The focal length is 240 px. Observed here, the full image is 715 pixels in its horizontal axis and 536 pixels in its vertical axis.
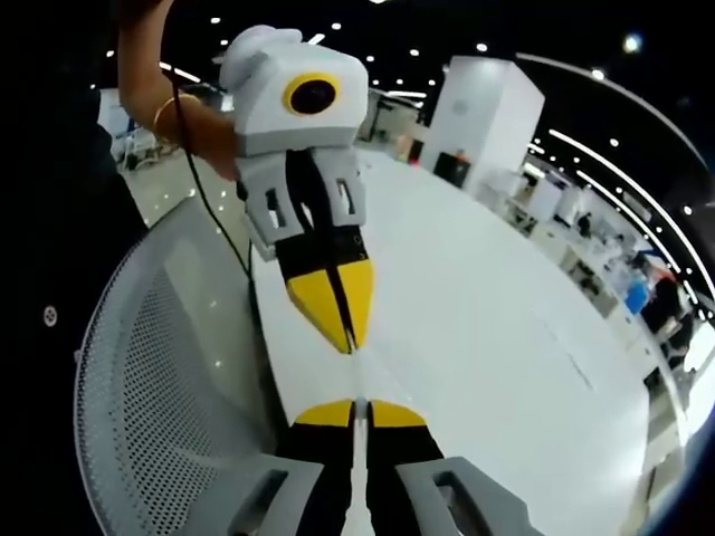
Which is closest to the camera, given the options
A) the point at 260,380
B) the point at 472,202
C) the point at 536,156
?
the point at 260,380

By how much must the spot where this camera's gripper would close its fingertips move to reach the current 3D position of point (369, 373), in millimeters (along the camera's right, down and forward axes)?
(1, 52, 146)

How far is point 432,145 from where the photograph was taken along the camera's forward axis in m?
2.622

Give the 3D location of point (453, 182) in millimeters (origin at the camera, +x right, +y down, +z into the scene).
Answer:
(1067, -1165, 2346)

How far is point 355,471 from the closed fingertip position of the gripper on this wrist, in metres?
0.137

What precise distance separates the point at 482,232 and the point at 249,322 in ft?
2.743

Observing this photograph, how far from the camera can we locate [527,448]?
21.2cm

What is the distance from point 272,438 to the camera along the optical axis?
18.5 cm

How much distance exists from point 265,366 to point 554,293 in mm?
879

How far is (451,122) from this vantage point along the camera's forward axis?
224.8 centimetres

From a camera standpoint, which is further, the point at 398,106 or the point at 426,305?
the point at 398,106

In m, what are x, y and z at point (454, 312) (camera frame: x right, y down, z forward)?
(0.172, 0.049, 0.401)

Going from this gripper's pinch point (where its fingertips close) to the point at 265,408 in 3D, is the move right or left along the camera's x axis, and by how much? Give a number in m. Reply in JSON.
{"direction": "left", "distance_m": 0.108}

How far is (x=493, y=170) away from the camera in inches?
87.58

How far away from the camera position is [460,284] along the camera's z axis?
47.9 cm

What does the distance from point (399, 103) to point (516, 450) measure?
5.989m

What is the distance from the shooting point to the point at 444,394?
27.0cm

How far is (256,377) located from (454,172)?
2736 millimetres

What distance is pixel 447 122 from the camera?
7.580 feet

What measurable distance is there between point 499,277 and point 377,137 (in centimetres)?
572.0

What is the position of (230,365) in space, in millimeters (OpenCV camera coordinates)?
(-144, 91, 227)

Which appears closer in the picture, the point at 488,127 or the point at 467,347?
the point at 467,347

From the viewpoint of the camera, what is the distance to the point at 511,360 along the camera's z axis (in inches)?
13.43

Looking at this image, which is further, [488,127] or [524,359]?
[488,127]

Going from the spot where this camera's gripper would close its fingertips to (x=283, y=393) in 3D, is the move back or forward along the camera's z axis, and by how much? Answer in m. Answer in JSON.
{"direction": "forward", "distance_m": 0.098}

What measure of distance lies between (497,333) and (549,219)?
2230 mm

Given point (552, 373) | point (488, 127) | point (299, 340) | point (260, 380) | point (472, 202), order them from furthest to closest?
point (488, 127) > point (472, 202) > point (552, 373) > point (299, 340) > point (260, 380)
